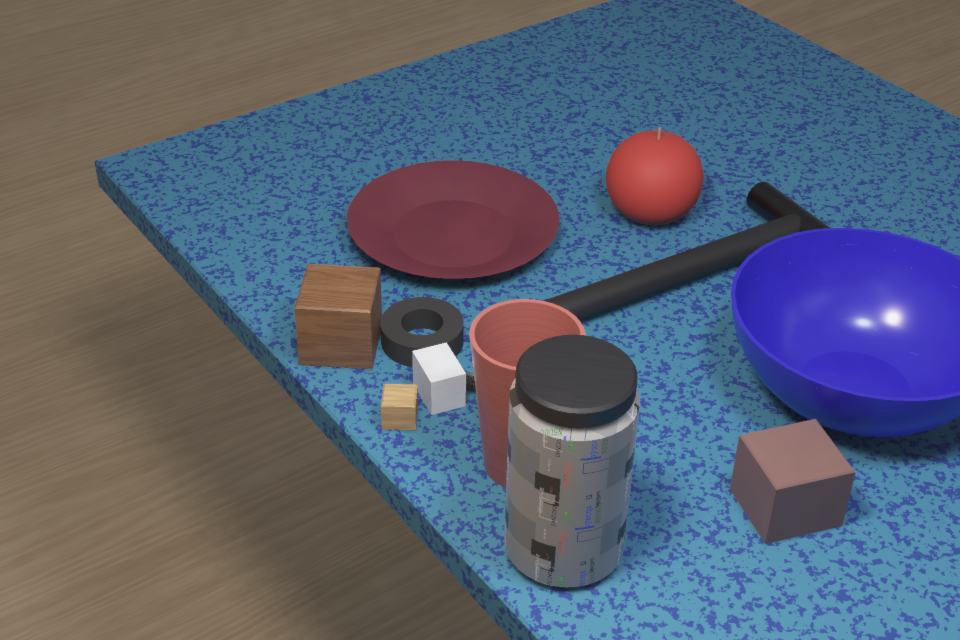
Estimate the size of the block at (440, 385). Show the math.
Actual size ~ 4.8 cm
Edges: (431, 346), (447, 410)
Size in the image = sqrt((447 - 431)**2 + (410 - 346)**2) = 66 px
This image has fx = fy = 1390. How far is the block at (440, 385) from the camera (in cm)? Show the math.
Depth = focal length * actual size / size in the image = 1390 * 4.8 / 66 = 101.1 cm
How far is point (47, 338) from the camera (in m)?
2.031
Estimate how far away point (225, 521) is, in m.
1.748
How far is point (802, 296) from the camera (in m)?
1.057
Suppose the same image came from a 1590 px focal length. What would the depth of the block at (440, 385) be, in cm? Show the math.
Depth = focal length * actual size / size in the image = 1590 * 4.8 / 66 = 115.6 cm
